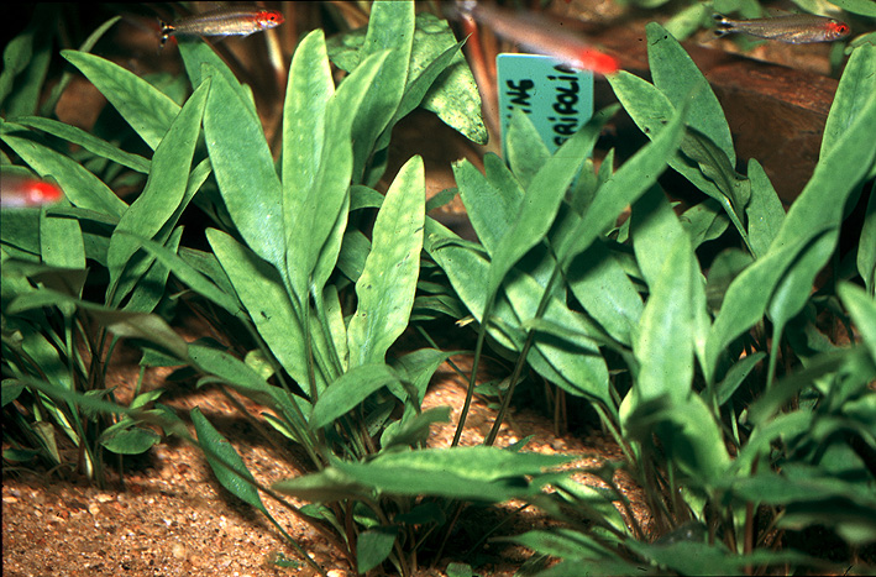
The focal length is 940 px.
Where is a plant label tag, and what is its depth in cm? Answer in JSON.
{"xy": [544, 95], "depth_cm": 33.4}
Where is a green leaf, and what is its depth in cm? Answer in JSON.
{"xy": [304, 141], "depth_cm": 26.8}
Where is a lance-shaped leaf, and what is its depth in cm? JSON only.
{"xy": [158, 187], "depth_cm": 27.6}
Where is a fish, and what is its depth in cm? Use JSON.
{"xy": [786, 27], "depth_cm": 33.0}
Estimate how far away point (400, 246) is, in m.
0.27
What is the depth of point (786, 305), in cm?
23.1
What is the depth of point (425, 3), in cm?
40.8
